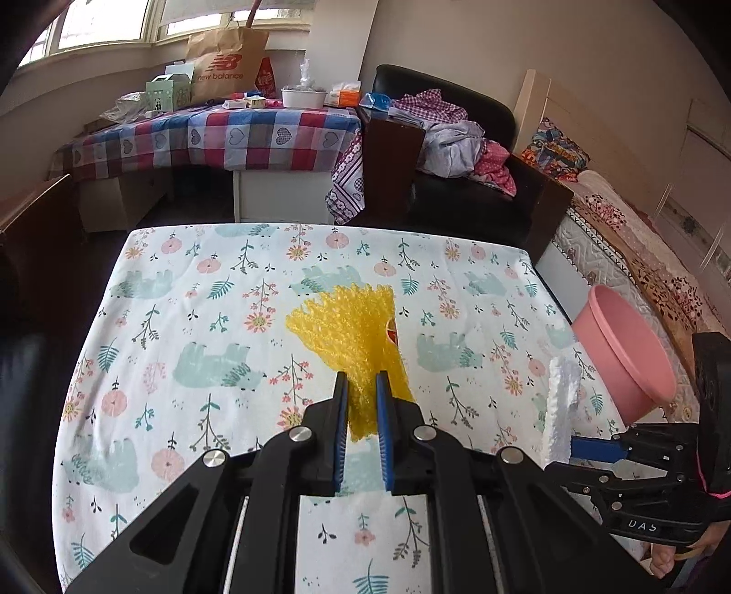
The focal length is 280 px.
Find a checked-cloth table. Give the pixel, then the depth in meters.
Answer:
(219,136), 0.673 meters

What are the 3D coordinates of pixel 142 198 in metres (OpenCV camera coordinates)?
(-0.979, -0.493, 0.884)

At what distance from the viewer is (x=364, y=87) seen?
3.503ft

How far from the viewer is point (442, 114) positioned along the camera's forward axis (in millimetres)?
1044

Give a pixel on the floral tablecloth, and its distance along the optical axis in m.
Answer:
(192, 320), 0.194 m

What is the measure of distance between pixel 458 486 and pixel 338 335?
0.310 feet

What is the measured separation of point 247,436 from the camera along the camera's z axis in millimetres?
148

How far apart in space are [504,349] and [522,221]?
39.24 inches

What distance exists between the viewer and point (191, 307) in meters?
0.202

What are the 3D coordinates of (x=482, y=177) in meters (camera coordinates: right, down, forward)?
(0.497, -0.555, 1.010)

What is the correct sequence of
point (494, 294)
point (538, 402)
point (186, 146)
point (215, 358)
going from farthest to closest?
point (186, 146) > point (494, 294) > point (538, 402) > point (215, 358)

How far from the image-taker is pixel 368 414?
0.372ft

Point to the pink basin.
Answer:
[626,352]

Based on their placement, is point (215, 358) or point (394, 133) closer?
point (215, 358)

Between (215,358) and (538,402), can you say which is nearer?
(215,358)

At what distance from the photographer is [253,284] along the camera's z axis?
234 millimetres

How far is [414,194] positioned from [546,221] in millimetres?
636

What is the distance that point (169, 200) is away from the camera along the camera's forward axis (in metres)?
1.157

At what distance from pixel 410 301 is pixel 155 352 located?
8.82 inches

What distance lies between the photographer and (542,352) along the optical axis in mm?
251
